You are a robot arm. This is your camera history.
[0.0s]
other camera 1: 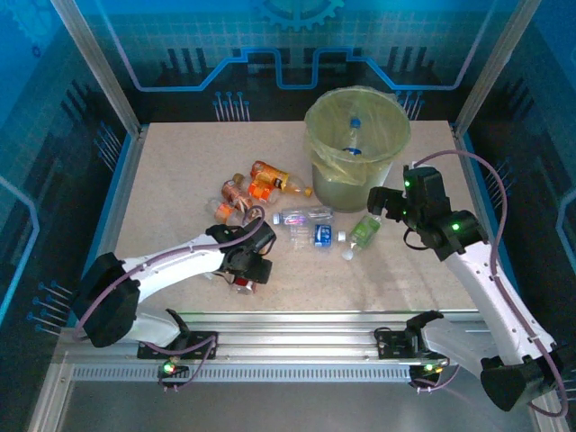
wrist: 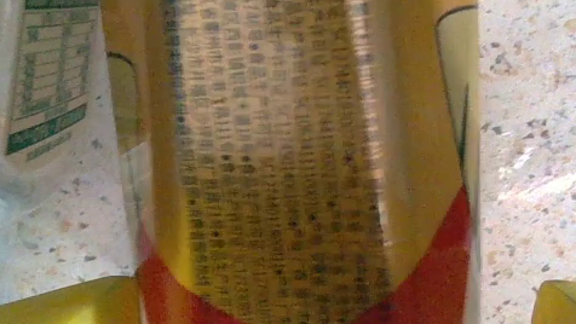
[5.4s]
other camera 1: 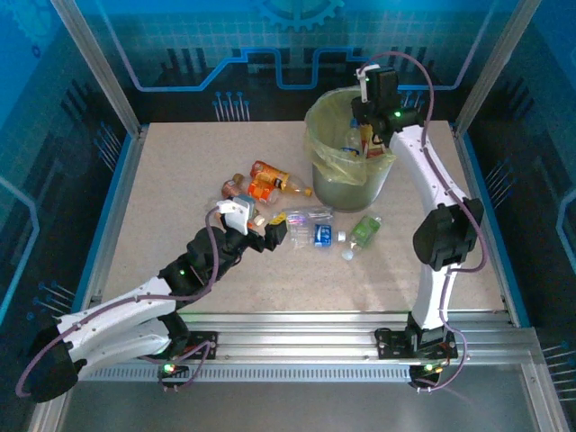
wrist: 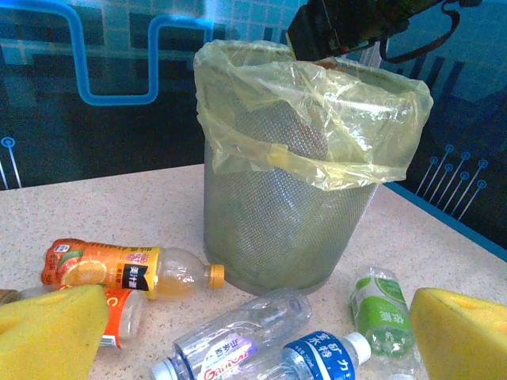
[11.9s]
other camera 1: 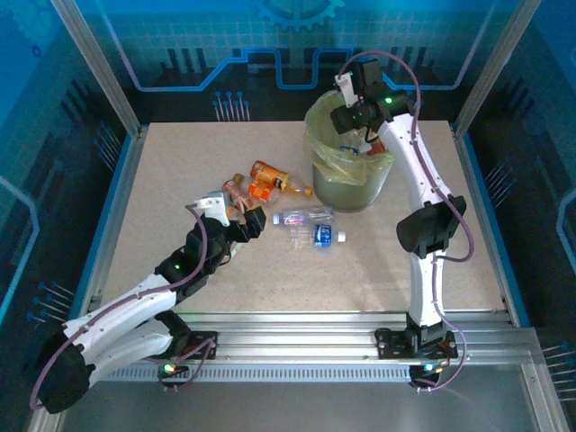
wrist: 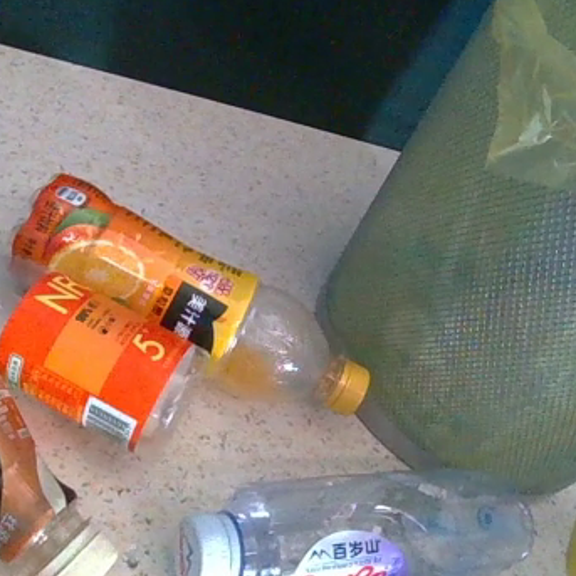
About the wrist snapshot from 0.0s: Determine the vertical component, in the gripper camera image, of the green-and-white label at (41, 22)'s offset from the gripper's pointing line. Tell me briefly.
Target offset 4.2 cm up.
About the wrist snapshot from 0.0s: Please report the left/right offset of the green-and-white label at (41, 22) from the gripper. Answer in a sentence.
It's 8.0 cm left.
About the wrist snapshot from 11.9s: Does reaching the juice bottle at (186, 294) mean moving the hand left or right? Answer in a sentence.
That's left.
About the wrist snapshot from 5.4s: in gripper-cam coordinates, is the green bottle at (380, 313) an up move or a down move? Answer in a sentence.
Shift down.
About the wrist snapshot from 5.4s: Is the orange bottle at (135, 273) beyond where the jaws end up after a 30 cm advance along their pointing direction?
No.
